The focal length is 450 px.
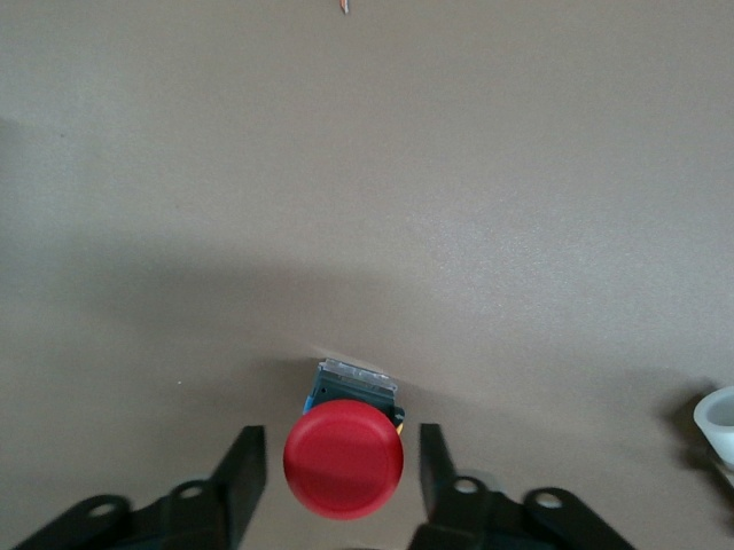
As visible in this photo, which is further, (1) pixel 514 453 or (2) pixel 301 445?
(1) pixel 514 453

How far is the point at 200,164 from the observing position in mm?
210

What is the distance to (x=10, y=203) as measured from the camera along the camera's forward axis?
20.9 centimetres

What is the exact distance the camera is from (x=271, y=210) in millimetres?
211

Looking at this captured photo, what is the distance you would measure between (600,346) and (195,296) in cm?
19.8

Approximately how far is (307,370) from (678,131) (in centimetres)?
21.4

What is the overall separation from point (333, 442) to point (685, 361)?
186 mm

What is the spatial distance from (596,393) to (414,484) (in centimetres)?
10.0

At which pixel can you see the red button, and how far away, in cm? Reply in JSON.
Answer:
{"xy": [344, 455], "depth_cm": 13.8}

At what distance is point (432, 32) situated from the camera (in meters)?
0.210

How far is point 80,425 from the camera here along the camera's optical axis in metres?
0.213

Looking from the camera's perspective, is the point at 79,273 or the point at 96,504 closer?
the point at 96,504

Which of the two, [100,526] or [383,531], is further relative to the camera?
[383,531]

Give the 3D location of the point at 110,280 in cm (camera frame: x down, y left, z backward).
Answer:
(0.0, 12.4, -21.1)

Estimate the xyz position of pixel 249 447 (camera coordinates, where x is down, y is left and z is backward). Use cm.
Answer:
(5.4, 3.9, -14.2)

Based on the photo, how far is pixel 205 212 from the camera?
0.692 ft

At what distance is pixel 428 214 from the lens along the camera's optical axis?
0.213 metres

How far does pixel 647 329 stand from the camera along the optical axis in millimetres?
217
